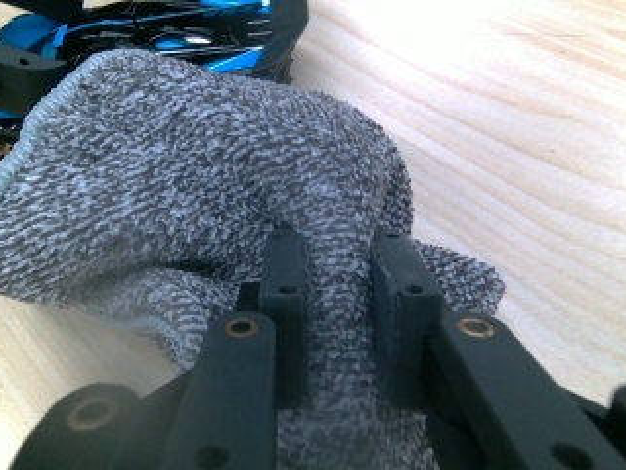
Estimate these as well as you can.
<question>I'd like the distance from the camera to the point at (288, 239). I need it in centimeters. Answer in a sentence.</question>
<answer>Relative to the camera, the point at (288, 239) sits at a depth of 8.5cm.</answer>
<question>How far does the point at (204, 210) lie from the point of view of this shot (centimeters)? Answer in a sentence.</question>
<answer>In this image, the depth of the point at (204, 210) is roughly 8.5cm.</answer>
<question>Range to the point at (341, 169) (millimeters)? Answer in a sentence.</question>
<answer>The camera sees the point at (341, 169) at a depth of 91mm.</answer>
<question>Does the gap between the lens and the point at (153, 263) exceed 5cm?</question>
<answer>yes</answer>
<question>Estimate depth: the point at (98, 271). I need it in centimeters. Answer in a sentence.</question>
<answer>Seen from the camera, the point at (98, 271) lies at a depth of 8.4cm.</answer>
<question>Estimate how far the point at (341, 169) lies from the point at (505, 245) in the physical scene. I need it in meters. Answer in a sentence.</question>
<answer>The 3D distance between the point at (505, 245) and the point at (341, 169) comes to 0.070m.</answer>
